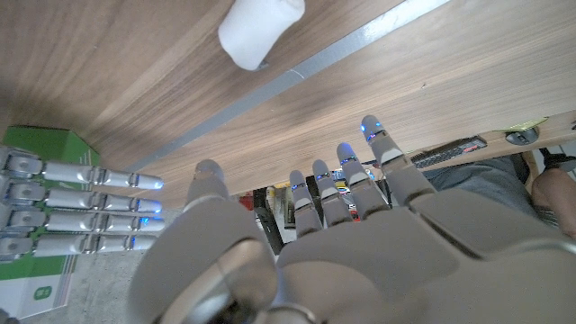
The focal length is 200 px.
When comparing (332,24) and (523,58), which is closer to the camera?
(332,24)

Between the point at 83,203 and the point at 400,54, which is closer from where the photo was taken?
the point at 400,54

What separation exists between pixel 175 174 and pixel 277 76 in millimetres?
312

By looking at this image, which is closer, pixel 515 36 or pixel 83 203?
pixel 515 36

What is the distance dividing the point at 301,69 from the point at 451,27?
11.9cm

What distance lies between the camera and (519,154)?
1.014 metres

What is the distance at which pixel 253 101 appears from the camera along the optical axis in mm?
219

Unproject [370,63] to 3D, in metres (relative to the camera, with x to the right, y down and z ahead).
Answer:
(0.074, -0.091, 0.182)

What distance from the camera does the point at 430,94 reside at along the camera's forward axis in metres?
0.222

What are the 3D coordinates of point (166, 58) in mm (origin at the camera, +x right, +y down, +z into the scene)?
(-103, -88, 167)

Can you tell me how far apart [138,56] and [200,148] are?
0.511ft

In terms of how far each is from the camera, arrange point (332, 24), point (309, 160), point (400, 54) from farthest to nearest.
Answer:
point (309, 160) > point (400, 54) > point (332, 24)

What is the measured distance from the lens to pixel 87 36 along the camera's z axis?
0.149 meters

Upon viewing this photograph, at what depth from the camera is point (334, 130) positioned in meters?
0.279

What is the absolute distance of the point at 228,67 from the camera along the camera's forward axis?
17.9 centimetres

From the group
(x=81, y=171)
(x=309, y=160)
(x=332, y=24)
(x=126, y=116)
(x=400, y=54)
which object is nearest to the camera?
(x=332, y=24)

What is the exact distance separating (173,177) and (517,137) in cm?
101.0

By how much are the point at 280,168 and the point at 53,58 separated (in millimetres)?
303

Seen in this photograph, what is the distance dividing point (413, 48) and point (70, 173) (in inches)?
13.03

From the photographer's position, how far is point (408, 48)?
0.169 m

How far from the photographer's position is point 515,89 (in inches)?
8.77

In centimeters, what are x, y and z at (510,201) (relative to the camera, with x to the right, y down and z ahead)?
(99.9, 12.1, 89.9)

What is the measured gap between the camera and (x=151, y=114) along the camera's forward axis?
23.0 cm
